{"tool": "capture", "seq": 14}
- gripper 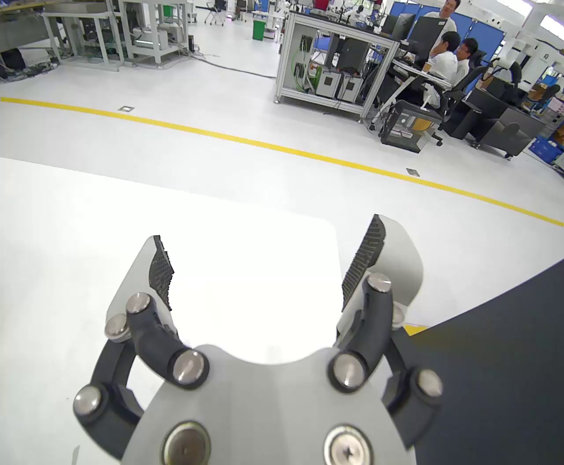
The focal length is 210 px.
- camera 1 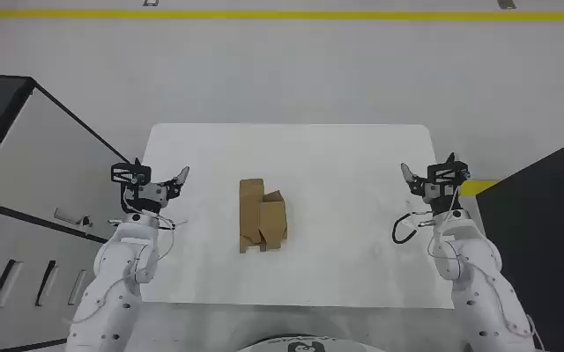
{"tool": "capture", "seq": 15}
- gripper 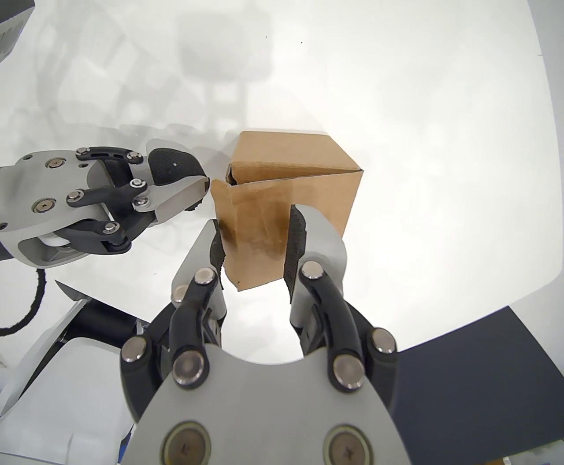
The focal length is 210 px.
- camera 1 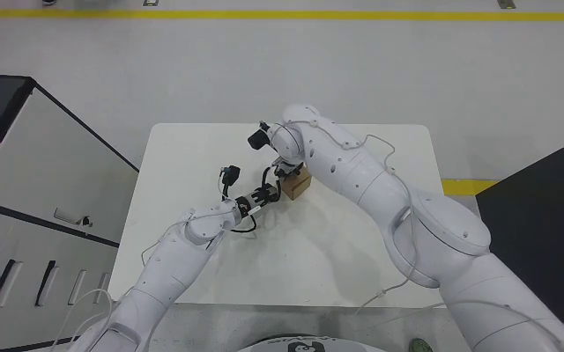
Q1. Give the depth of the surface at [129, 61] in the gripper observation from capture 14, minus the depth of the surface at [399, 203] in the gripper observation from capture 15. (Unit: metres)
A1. 2.55

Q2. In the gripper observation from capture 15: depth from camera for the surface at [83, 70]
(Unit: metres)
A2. 0.16

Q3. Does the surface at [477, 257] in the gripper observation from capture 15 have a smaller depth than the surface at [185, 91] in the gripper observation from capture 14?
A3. Yes

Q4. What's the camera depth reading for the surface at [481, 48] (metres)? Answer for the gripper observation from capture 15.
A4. 0.15

